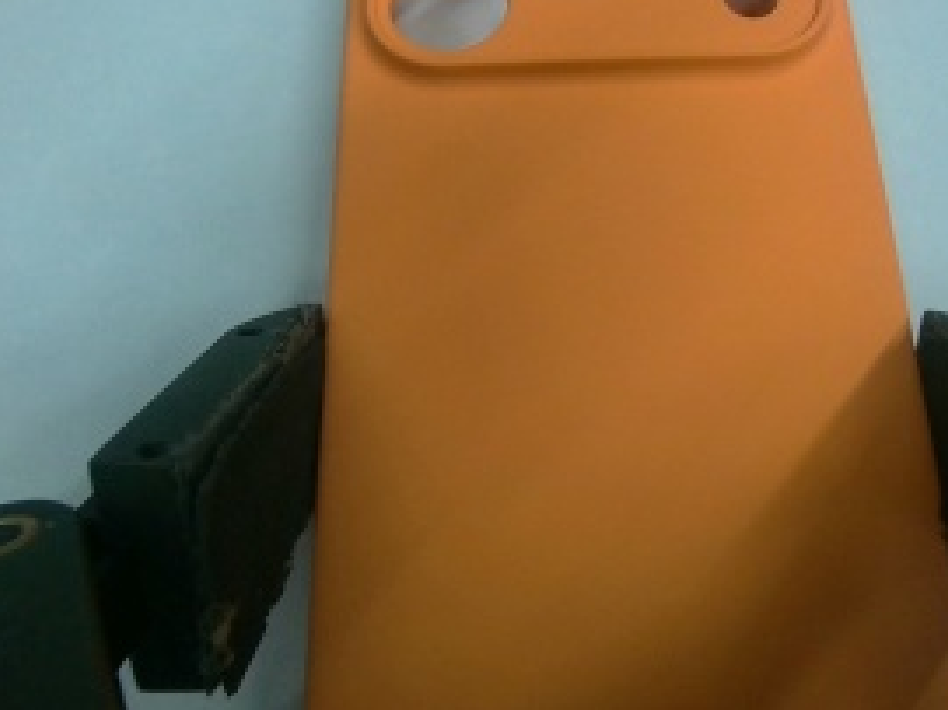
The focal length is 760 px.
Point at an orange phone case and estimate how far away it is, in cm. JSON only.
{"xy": [631, 540], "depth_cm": 7.5}
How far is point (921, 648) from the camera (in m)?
0.075
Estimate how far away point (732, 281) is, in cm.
8.5
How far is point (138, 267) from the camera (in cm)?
11.0
